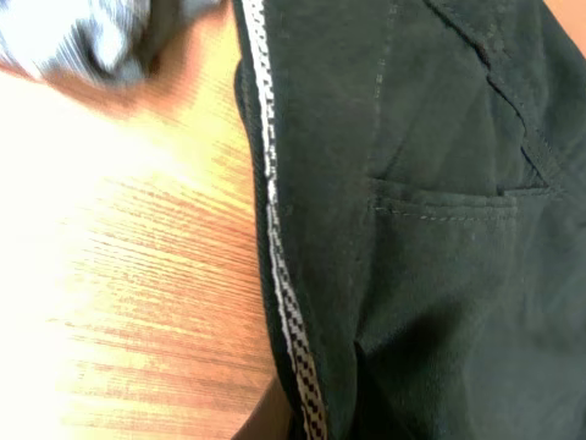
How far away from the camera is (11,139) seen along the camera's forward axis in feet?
0.53

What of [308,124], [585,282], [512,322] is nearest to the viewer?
[308,124]

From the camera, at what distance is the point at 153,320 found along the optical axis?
18.0 centimetres

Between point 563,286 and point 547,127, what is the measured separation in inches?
3.70

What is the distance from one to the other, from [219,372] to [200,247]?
60 millimetres

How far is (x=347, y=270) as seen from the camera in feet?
0.55

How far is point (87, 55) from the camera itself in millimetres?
134

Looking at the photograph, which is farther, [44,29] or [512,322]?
[512,322]

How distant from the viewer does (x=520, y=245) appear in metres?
0.20

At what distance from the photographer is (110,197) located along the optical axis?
17.3cm

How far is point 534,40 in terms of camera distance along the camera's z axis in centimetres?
20.1

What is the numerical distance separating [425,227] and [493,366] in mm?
90

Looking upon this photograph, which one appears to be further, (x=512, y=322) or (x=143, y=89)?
(x=512, y=322)

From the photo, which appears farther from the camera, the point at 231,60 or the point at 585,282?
the point at 585,282

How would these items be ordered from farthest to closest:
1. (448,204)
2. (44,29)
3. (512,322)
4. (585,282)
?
(585,282) → (512,322) → (448,204) → (44,29)

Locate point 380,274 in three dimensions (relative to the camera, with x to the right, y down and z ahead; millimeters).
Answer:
(39, 24, 174)

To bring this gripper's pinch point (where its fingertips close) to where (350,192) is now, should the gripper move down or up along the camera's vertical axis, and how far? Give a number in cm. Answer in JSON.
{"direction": "up", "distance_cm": 4.6}

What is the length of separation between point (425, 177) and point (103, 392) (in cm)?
17.1

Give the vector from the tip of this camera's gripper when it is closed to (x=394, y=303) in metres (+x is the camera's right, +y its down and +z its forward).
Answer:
(0.039, 0.004, 0.082)

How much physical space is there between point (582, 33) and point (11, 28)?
317mm

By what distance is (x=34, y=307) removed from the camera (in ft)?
0.55

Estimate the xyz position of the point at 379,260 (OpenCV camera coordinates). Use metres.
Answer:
(0.039, 0.018, 0.174)

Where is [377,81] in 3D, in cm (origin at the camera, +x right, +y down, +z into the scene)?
(3.8, -6.1, 17.3)

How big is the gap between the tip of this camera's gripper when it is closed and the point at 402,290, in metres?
0.09

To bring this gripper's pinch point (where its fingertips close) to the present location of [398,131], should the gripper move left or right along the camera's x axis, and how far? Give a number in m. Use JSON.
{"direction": "right", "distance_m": 0.040}

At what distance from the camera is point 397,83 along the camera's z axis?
0.580 feet

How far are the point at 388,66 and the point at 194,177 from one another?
0.331 ft
